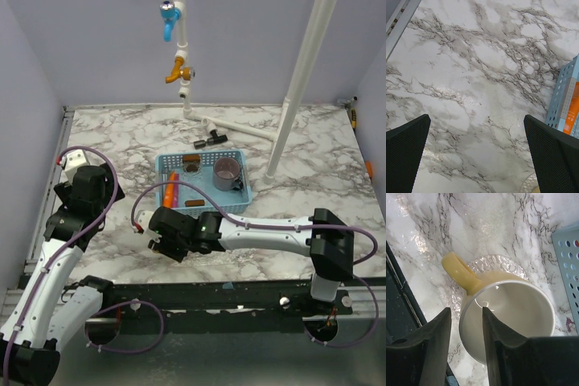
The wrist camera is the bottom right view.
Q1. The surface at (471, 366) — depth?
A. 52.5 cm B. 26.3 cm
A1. B.

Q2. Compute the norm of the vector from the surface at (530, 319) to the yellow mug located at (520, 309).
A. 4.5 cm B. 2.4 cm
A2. B.

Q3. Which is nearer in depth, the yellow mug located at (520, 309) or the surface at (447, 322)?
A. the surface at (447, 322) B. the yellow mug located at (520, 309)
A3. A.

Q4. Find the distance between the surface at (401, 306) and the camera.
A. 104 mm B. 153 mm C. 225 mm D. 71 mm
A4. C.

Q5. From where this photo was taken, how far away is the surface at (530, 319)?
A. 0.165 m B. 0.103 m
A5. A.

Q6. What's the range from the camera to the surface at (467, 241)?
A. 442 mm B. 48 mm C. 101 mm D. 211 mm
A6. D.

